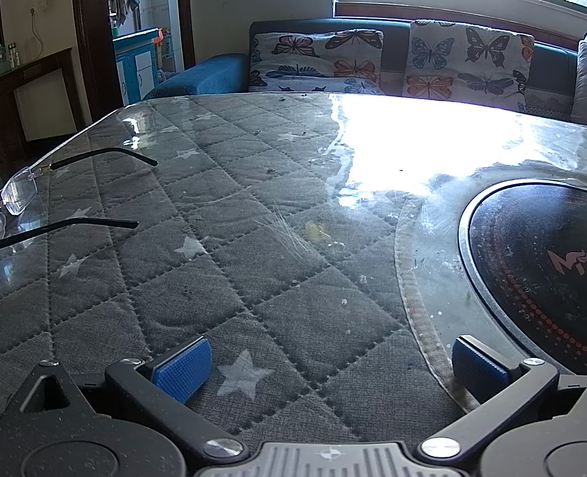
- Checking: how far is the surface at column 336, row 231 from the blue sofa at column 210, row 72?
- 133.1cm
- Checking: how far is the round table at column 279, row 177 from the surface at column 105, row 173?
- 17.6cm
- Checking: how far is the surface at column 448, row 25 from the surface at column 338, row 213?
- 162.3cm
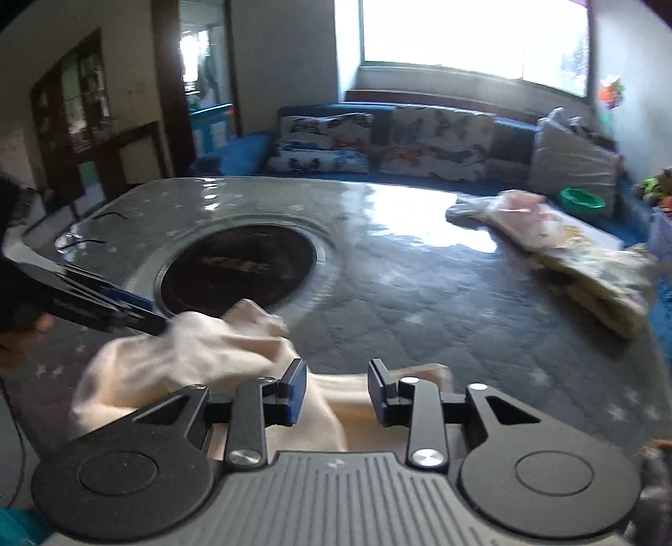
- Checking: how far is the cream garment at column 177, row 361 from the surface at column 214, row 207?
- 43.4cm
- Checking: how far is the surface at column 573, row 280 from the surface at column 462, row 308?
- 17.0cm
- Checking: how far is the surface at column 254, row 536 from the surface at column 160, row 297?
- 39.0cm
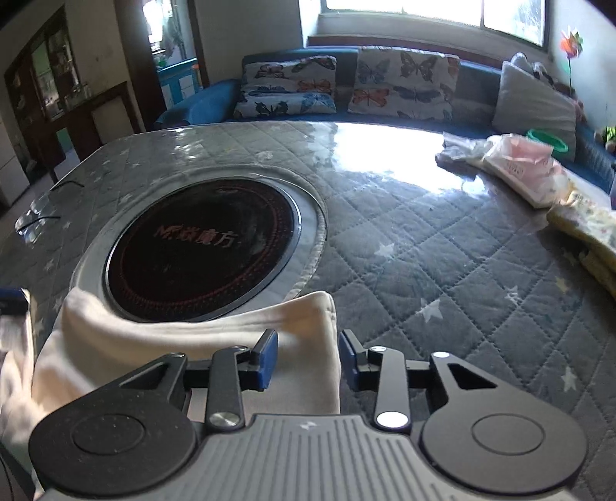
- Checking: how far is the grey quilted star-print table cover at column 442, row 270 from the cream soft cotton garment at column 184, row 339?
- 21.2cm
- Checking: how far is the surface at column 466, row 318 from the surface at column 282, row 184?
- 25.6cm
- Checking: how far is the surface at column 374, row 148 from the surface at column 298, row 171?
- 12.8cm
